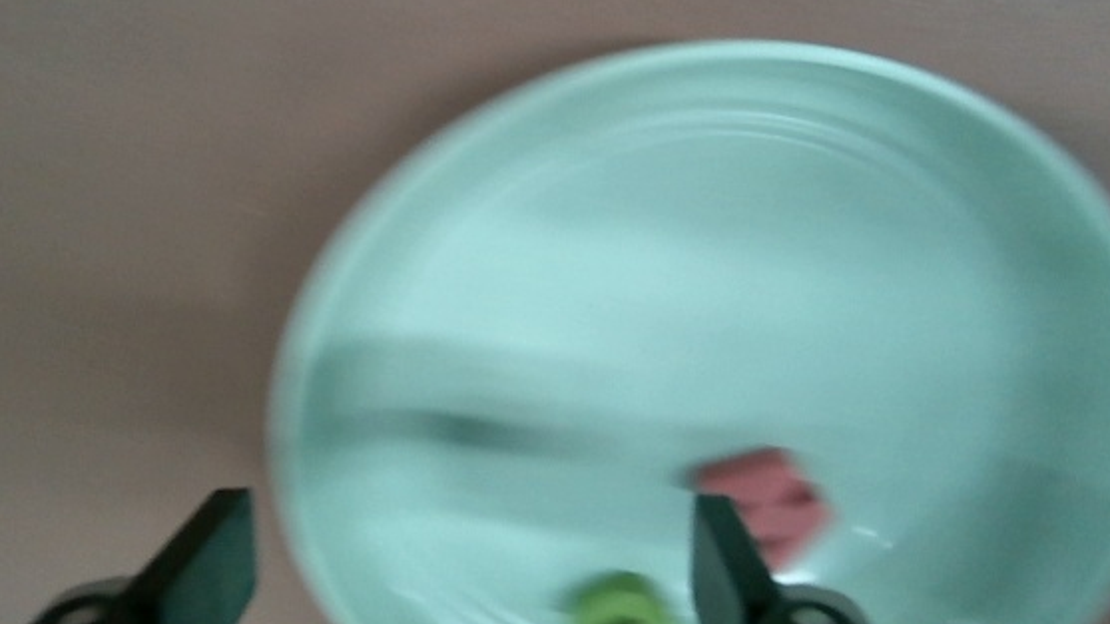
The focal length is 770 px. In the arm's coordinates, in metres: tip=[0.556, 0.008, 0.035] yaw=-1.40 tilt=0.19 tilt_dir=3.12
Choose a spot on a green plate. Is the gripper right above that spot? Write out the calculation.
Green plate: at (726, 212)
Spot straight below the gripper: (491, 431)
Offset right in the picture ≈ 0.056 m
Offset up in the picture ≈ 0.057 m
Picture right, in the arm's axes = (cos(yaw), sin(yaw)) = (cos(-1.40), sin(-1.40)) = (0.170, -0.985)
Picture up, in the arm's axes = (-sin(yaw), cos(yaw)) = (0.985, 0.170)
Move = offset right × picture right + offset up × picture up = 0.056 × (0.170, -0.985) + 0.057 × (0.985, 0.170) = (0.066, -0.045) m
New position = tip + move = (0.556, 0.008) + (0.066, -0.045) = (0.622, -0.037) m
Distance to move = √(0.066² + (-0.045)²) = 0.080 m
Lined up (within 0.02 m)? 0.080 ≥ 0.02, so no
